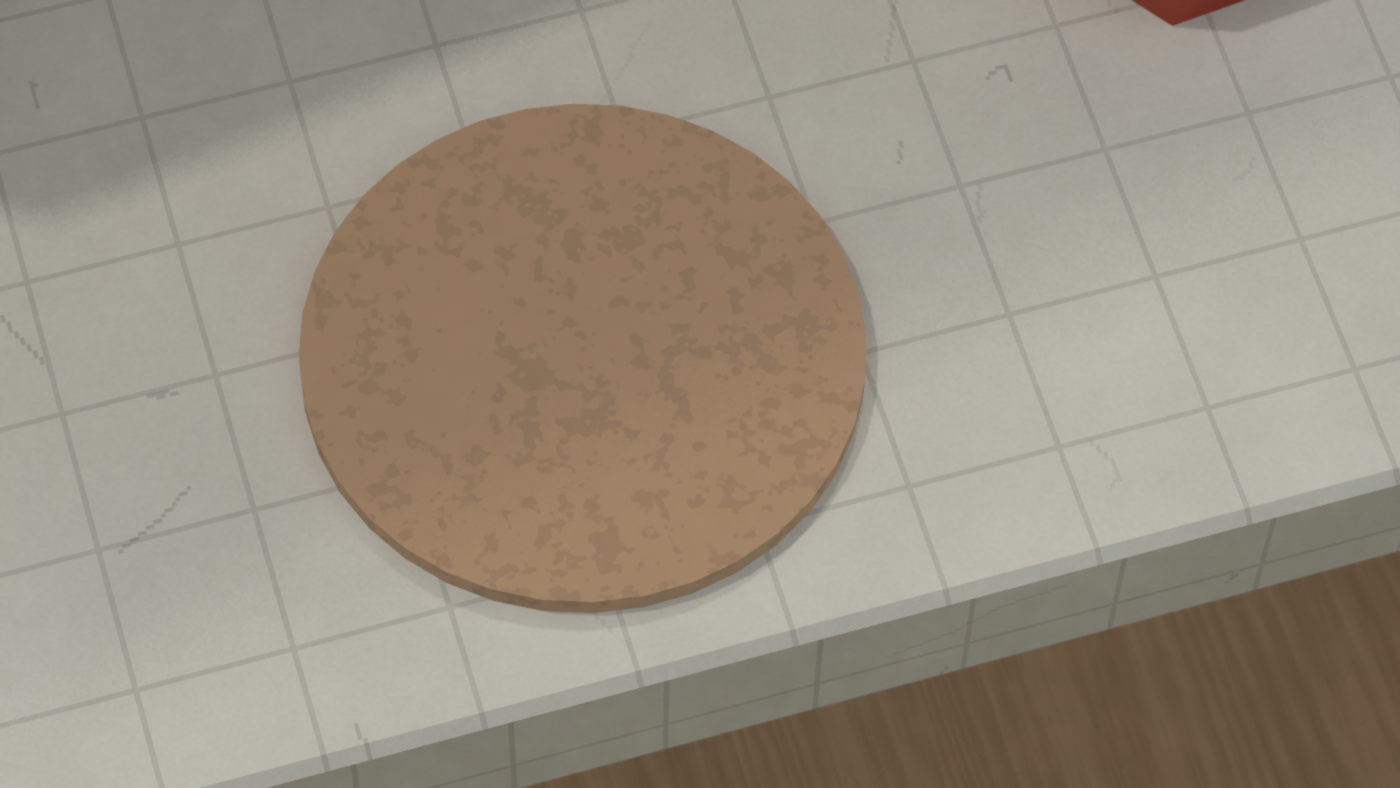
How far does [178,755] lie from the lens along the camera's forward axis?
708 mm

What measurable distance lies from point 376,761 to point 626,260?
3.64 inches

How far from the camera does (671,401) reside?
73.3 centimetres

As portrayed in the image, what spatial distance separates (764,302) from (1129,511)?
0.220ft

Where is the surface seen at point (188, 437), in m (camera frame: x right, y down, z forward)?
(-0.081, 0.007, 0.733)

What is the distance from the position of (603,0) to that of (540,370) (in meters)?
0.073

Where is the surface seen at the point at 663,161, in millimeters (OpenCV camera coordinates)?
(-6, -38, 754)

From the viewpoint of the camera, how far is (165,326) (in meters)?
0.743

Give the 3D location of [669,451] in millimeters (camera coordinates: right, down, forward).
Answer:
(-5, 9, 729)

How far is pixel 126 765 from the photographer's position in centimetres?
70.7

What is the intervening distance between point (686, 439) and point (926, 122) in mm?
73

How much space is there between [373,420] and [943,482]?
0.295 feet

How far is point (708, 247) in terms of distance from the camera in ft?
2.448

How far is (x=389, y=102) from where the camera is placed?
76.3 centimetres

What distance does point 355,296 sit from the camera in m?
0.741

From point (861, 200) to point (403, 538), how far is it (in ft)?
0.316

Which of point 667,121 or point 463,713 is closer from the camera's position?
point 463,713

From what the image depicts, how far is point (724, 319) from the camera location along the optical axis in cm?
74.0

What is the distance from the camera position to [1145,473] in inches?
28.84
